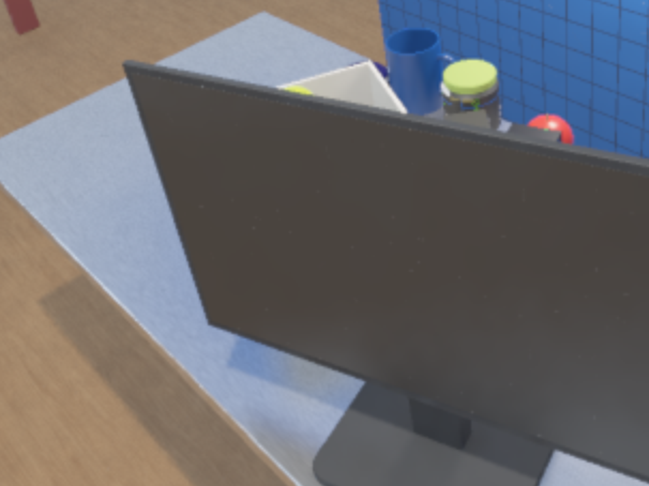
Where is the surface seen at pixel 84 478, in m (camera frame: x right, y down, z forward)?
(-0.464, 0.453, 1.826)

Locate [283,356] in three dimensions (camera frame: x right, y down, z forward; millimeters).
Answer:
(-47, 133, 1094)

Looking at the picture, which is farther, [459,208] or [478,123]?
[478,123]

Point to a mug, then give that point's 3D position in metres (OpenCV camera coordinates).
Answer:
[416,69], at (0.143, -0.269, 1.382)

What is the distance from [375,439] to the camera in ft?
3.183

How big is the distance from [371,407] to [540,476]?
0.194 metres

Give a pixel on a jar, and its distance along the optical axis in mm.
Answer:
[472, 90], 1305 mm

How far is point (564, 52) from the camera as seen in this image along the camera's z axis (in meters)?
1.642

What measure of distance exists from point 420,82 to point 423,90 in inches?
0.65

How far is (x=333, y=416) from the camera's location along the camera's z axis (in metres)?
1.015

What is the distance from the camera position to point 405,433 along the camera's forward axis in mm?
970

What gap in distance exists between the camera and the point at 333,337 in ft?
3.009

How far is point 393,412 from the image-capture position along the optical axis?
993mm

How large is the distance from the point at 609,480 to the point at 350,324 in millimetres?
296

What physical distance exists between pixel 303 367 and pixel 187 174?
0.311m

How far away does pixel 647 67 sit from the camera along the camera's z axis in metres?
1.505

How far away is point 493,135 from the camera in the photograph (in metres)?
0.642

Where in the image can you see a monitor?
(468, 292)

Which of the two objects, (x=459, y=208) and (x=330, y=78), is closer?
(x=459, y=208)
